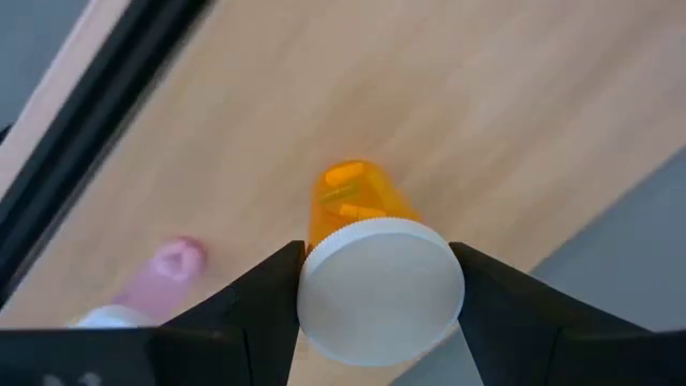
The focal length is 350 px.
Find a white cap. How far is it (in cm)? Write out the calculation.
Position in the image: (382, 288)
Edge pixels: (298, 291), (463, 291)
Size in pixels = 463 - 298 = 165 px
Physical size: about 4.3 cm
Distance = focal length * physical size / size in pixels = 350 * 4.3 / 165 = 9.1 cm
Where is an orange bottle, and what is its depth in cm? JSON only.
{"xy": [356, 194], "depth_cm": 14.2}
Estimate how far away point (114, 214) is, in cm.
16.5
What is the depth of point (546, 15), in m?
0.141
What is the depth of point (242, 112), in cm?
15.0
